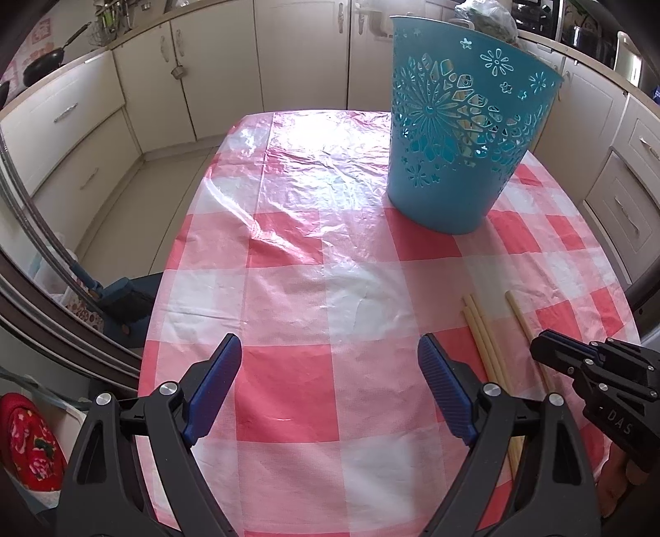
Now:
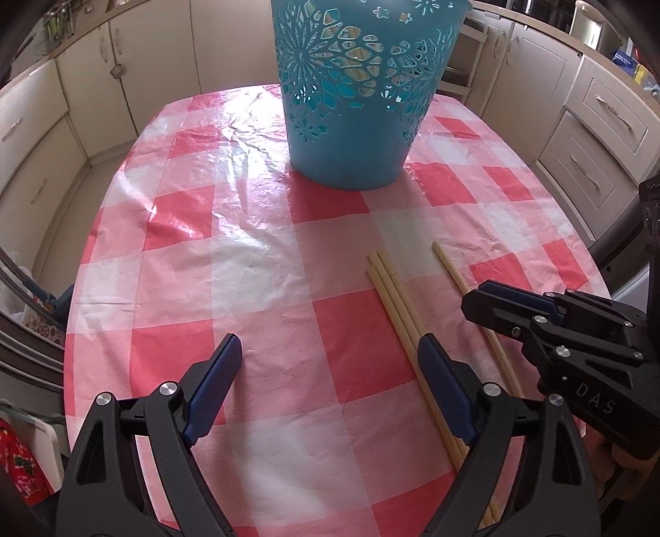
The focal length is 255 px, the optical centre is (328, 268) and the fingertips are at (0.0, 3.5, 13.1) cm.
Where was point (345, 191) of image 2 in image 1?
[439, 234]
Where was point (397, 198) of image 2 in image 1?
[481, 244]
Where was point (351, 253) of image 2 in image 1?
[449, 293]
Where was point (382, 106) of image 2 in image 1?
[489, 167]
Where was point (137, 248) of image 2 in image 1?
[239, 264]
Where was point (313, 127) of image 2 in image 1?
[425, 175]
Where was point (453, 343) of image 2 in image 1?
[522, 375]
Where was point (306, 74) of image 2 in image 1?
[430, 126]
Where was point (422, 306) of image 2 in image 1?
[502, 344]
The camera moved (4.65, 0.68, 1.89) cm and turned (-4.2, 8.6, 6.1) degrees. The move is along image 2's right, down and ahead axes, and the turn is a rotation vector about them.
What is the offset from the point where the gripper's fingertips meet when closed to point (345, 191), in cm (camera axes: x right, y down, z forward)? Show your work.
In image 1: (439, 234)
Lens distortion: too large to triangulate
Estimated depth ≈ 18.6 cm
Right of the camera ≈ 1.3 cm
Down from the camera ≈ -5.8 cm
From the fingertips = (right, down, depth) - fingertips = (1.3, -5.8, 18.6) - (0.0, 3.5, 13.1) = (1.3, -9.3, 5.5) cm
Between the fingers? no
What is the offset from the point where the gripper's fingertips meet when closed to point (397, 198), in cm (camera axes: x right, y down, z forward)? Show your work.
In image 1: (481, 244)
Lens distortion: too large to triangulate
Estimated depth ≈ 18.8 cm
Right of the camera ≈ 5.4 cm
Down from the camera ≈ -5.4 cm
From the fingertips = (right, down, depth) - fingertips = (5.4, -5.4, 18.8) - (0.0, 3.5, 13.1) = (5.4, -8.9, 5.7) cm
Between the fingers? no
